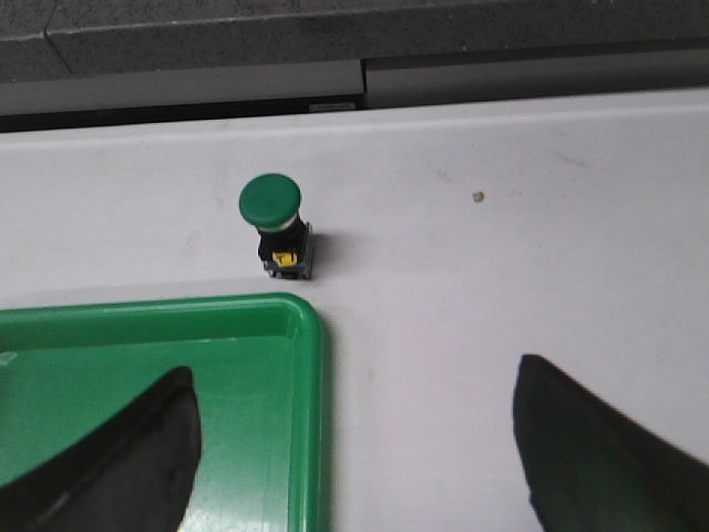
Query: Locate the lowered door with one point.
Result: Not in the image.
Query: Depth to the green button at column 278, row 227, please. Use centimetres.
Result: Approximately 32.9 centimeters.
